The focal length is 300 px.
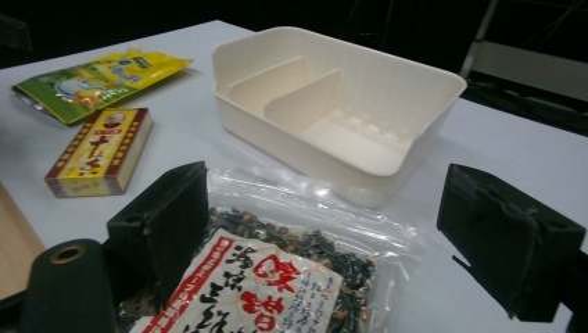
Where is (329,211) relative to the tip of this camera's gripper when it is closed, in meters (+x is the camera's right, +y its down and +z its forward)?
(0.023, 0.034, 0.156)

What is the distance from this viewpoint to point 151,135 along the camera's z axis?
349 mm

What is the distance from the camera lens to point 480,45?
1.48 metres

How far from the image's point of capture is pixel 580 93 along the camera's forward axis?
1339mm

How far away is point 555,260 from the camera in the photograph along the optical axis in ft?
0.20

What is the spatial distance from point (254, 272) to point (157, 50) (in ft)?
1.65

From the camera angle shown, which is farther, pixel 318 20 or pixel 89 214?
pixel 318 20

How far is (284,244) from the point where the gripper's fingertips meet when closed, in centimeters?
11.6

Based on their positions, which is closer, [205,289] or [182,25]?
[205,289]

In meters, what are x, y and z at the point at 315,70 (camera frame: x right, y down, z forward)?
(0.028, -0.124, 0.389)

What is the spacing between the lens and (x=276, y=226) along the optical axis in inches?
9.22

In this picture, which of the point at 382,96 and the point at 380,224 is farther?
the point at 382,96

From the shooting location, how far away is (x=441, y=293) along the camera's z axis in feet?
0.71

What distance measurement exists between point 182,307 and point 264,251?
0.06 m

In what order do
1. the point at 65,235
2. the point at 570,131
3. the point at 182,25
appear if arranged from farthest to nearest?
the point at 570,131 → the point at 182,25 → the point at 65,235

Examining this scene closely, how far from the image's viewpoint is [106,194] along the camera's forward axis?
272 millimetres

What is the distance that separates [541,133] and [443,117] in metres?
0.23

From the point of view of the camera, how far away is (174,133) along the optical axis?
35.2 centimetres

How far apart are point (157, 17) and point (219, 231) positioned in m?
1.33

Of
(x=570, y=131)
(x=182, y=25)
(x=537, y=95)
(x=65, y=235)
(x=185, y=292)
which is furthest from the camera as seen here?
(x=537, y=95)

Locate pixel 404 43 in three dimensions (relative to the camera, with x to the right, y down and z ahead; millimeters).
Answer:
(778, -859, 2109)

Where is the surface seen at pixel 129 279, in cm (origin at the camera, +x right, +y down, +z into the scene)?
(-3.7, 2.5, 6.7)

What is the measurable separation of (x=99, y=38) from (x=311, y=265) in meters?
1.28

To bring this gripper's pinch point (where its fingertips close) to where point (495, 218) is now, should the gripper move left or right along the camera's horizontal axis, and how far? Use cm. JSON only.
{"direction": "right", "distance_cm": 3.9}

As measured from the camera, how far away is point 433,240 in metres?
0.25

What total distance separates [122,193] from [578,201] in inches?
17.30

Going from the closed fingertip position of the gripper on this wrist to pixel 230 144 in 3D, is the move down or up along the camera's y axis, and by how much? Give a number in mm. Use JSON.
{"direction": "up", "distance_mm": 30}
